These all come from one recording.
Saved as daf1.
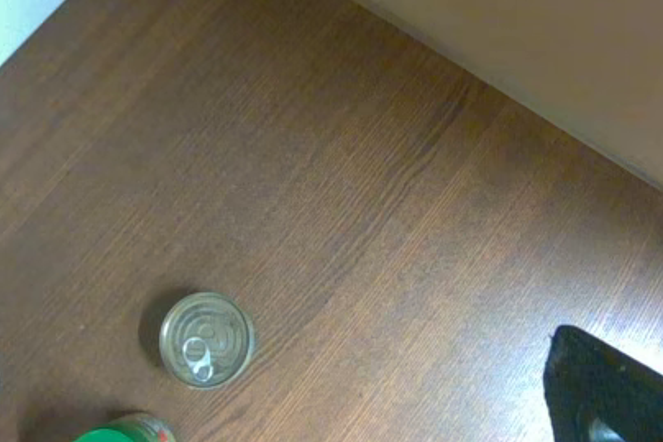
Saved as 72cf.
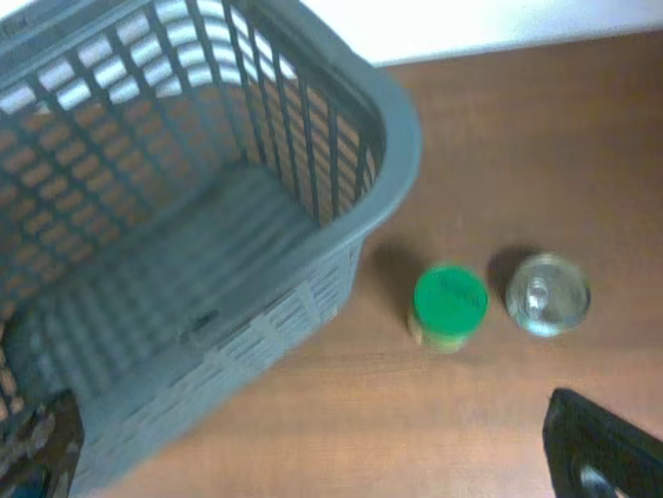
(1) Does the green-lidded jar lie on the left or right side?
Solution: right
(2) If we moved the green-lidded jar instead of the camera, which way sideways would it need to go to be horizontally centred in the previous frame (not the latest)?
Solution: right
